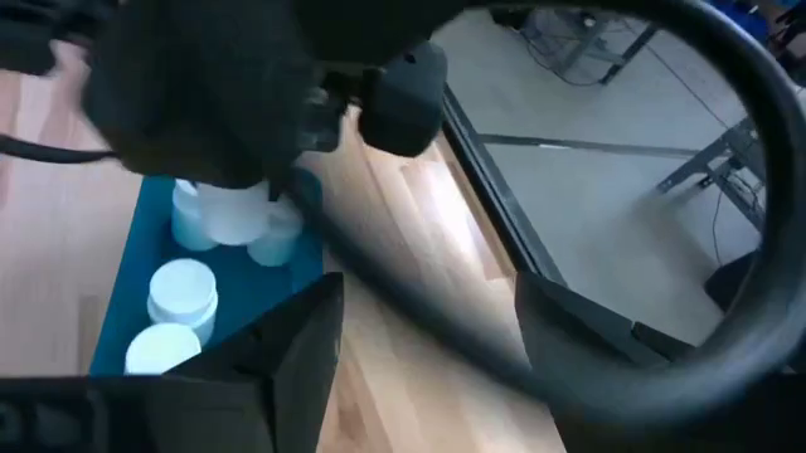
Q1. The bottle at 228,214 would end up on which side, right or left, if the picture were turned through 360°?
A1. left

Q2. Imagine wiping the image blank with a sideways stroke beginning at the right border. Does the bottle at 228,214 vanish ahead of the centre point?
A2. no

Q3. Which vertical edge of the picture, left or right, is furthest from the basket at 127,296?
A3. right

